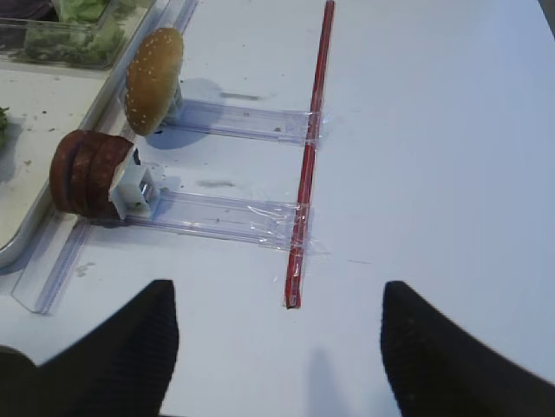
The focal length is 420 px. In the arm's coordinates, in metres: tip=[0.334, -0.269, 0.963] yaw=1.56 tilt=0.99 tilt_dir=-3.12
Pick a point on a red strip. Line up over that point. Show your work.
Red strip: pixel (309, 160)
Where the gripper would land: (291, 412)
Error right in the picture ≈ 0.019 m
Error up in the picture ≈ 0.202 m
Picture right, in the arm's axes = (cos(yaw), sin(yaw)) = (cos(1.56), sin(1.56)) = (0.011, 1.000)
Picture up, in the arm's axes = (-sin(yaw), cos(yaw)) = (-1.000, 0.011)
Move = error right · picture right + error up · picture up = 0.019 · (0.011, 1.000) + 0.202 · (-1.000, 0.011) = (-0.202, 0.021) m
New position = tip + move = (0.334, -0.269) + (-0.202, 0.021) = (0.132, -0.248) m
Length of the move = √((-0.202)² + 0.021²) = 0.203 m
Lined up before the move (within 0.02 m)? 0.203 ≥ 0.02, so no
